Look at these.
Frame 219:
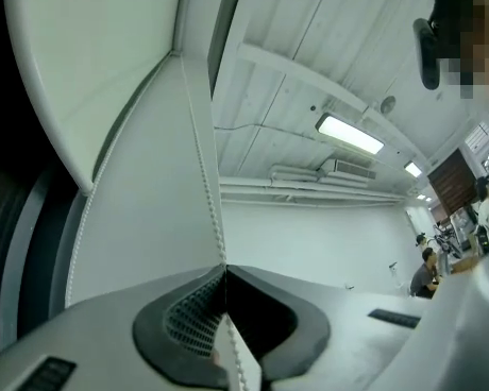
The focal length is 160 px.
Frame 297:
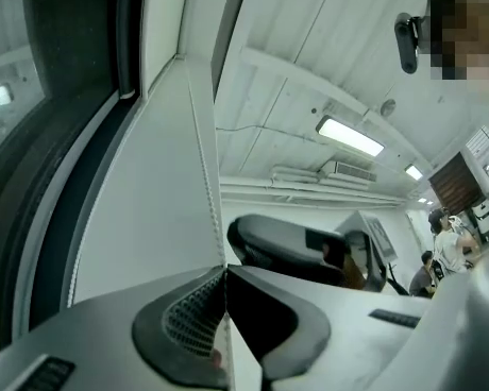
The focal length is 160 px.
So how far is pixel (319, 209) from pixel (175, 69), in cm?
299.2
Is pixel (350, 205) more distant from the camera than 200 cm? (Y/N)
Y
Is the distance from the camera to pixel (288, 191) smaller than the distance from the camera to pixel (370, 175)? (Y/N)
Y
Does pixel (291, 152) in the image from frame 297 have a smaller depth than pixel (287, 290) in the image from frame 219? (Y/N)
N
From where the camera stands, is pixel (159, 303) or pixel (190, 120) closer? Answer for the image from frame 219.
pixel (159, 303)
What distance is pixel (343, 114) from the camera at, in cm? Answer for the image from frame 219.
163.5
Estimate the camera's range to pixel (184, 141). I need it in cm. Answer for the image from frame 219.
33.8
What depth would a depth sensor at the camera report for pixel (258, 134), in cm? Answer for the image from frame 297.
173.7
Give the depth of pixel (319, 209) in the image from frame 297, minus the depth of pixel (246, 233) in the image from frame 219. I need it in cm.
80.3
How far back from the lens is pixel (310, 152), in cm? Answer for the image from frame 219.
212.1
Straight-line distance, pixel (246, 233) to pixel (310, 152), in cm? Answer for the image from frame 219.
140.8
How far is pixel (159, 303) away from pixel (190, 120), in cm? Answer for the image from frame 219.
42.5
